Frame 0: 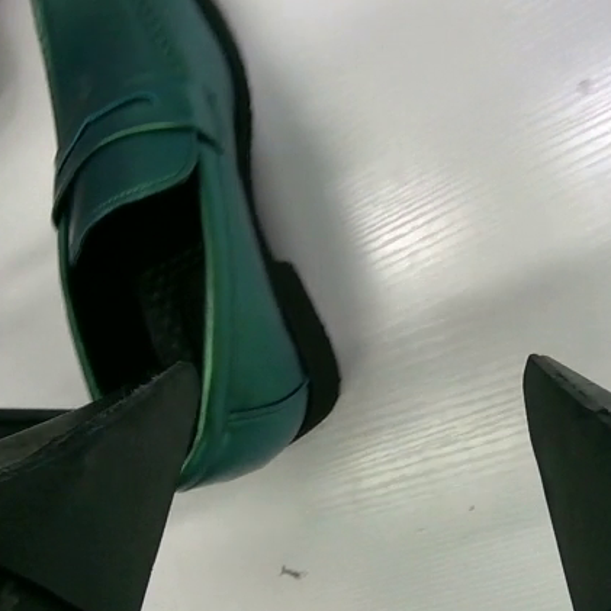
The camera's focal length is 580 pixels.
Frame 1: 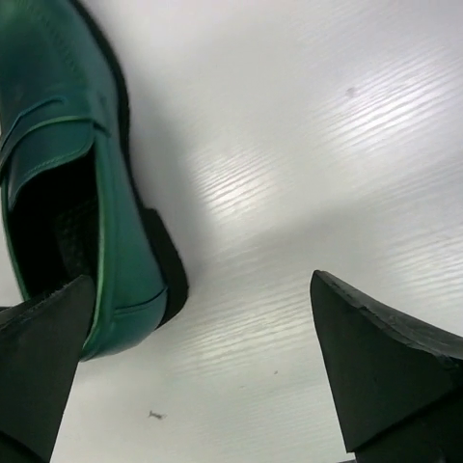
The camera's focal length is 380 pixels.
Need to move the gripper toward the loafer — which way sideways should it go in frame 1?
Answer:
left
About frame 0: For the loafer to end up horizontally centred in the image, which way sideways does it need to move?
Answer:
right
